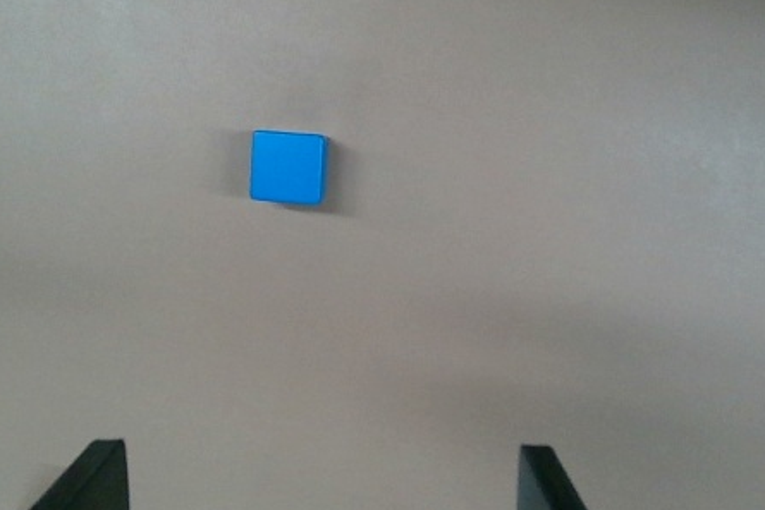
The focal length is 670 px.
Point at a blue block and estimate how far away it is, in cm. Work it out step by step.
Position in the image: (287, 160)
Opposite edges: (251, 165), (326, 170)
Apparent span = √((326 - 251)² + (170 - 165)²) = 75 px
Actual span ≈ 5.2 cm
Distance = focal length × actual span / apparent span = 670 × 5.2 / 75 = 46.5 cm
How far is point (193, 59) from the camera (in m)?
0.51
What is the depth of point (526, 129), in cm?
51.3
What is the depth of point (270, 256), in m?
0.52
